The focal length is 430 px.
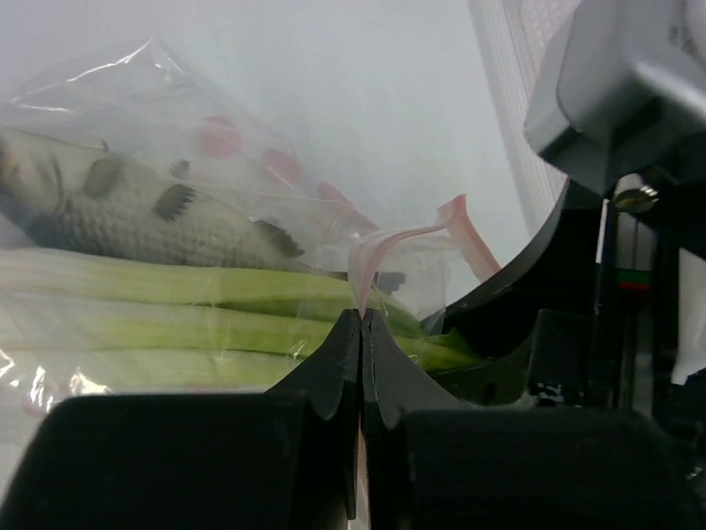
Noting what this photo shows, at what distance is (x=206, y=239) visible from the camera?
237mm

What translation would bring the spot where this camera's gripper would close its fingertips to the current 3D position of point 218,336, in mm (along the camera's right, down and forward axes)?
(-74, 18, 75)

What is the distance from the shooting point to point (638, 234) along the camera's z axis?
0.110 m

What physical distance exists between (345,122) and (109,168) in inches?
6.33

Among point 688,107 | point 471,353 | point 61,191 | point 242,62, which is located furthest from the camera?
point 242,62

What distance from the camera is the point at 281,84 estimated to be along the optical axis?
29.5 centimetres

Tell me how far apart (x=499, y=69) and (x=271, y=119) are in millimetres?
245

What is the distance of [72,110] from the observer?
23.5 cm

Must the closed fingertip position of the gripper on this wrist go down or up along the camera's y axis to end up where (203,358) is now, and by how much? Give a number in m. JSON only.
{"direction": "down", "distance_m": 0.029}

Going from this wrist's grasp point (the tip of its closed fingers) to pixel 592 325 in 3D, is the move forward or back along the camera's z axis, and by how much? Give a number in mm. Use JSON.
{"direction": "back", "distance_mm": 45}

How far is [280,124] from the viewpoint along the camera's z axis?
0.290 meters

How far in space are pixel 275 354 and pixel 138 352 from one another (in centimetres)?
6.8

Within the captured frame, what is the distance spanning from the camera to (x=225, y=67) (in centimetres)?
27.8

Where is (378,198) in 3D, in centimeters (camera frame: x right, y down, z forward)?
(1.5, -5.0, 31.9)

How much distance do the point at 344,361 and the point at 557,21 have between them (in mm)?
418

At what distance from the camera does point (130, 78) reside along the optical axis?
0.822ft

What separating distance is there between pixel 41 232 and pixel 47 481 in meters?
0.230

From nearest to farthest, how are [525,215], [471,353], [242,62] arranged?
[471,353], [242,62], [525,215]

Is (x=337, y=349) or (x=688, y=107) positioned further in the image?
(x=337, y=349)

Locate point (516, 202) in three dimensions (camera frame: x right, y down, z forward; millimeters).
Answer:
(144, -57, 391)

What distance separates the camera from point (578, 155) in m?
0.069

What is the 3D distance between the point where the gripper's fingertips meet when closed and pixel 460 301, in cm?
5.9

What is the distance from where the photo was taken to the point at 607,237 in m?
0.113

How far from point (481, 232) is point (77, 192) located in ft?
0.940

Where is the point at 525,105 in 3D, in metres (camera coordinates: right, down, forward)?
(0.164, -0.157, 0.420)

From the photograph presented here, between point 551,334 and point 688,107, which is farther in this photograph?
point 551,334

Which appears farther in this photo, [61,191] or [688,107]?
[61,191]
